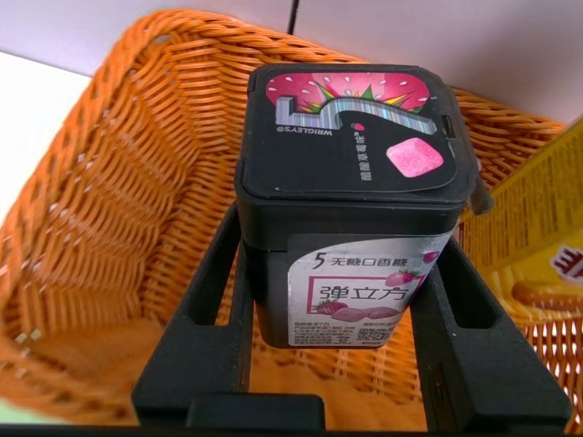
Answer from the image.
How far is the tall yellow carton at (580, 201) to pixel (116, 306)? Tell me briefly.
Around 202mm, point to point.
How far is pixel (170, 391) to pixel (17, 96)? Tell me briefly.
Around 294mm, point to point.
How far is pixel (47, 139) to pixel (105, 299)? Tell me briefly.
Around 139mm, point to point.
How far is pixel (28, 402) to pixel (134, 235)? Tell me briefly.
Around 100mm, point to point.
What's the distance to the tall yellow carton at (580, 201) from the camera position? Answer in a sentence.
That's 127mm.
